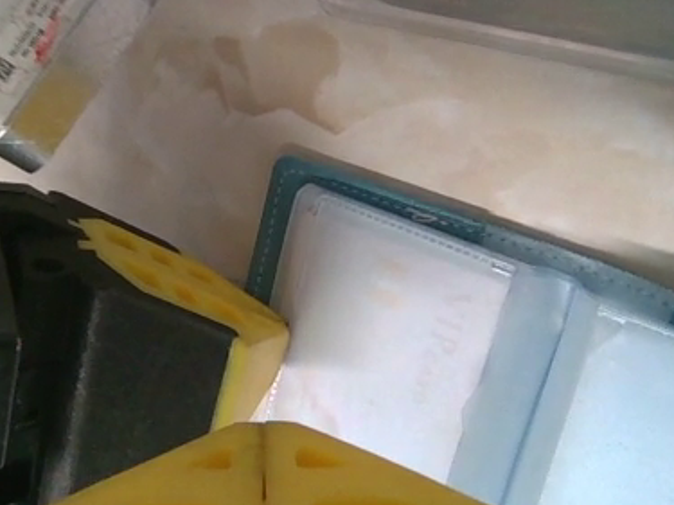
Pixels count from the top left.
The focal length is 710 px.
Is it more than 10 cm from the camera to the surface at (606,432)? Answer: yes
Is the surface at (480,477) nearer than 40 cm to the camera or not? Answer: yes
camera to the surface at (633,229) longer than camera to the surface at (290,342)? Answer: no
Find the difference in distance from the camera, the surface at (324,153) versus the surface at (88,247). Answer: around 3.8 cm
